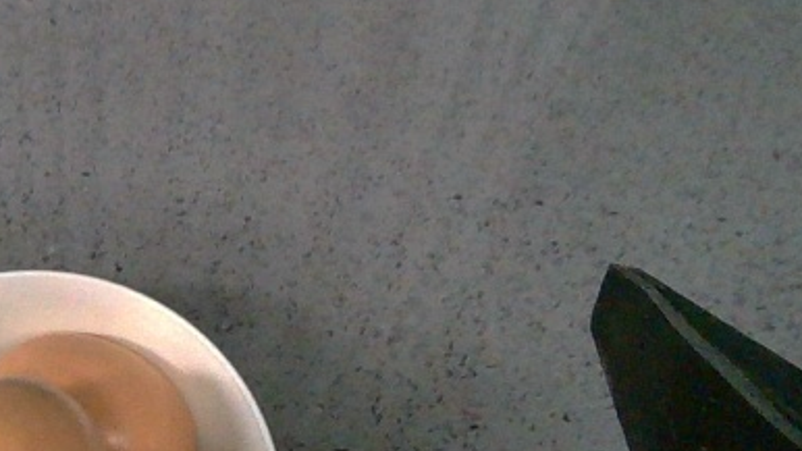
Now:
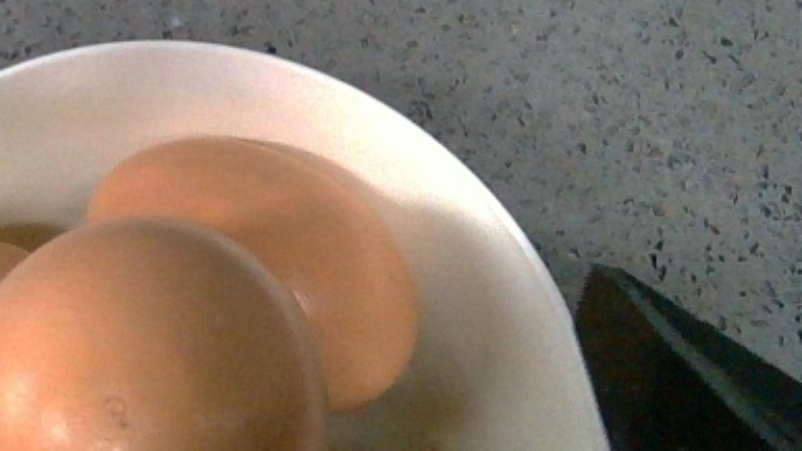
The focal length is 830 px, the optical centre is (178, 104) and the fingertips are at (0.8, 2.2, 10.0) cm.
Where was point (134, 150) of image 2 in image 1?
[16, 342]
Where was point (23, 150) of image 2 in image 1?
out of view
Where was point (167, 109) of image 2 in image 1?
[40, 313]
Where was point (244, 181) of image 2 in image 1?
[84, 360]
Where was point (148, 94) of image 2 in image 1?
[26, 304]
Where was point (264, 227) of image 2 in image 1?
[96, 389]
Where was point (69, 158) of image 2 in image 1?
out of view
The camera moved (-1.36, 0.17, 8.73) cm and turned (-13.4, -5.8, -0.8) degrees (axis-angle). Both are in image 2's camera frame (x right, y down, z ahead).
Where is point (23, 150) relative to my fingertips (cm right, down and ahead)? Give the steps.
In image 1: out of view, so can't triangulate
Depth by eye ~ 13.8 cm
Right of the camera = (x - centre x) * depth / focal length = (23 - 178) * 13.8 / 830 = -2.6 cm
Down from the camera = (y - centre y) * depth / focal length = (150 - 104) * 13.8 / 830 = 0.8 cm
From the fingertips = (right, down, depth) - fingertips = (-2.6, 0.8, 13.8) - (0.8, 2.2, 10.0) = (-3.4, -1.4, 3.8) cm
Between the fingers? no
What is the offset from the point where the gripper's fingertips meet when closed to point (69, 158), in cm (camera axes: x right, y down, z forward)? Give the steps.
In image 1: out of view, so can't triangulate
Depth by eye ~ 14.1 cm
Right of the camera = (x - centre x) * depth / focal length = (69 - 178) * 14.1 / 830 = -1.9 cm
Down from the camera = (y - centre y) * depth / focal length = (158 - 104) * 14.1 / 830 = 0.9 cm
From the fingertips = (right, down, depth) - fingertips = (-1.9, 0.9, 14.1) - (0.8, 2.2, 10.0) = (-2.7, -1.3, 4.1) cm
Between the fingers? no
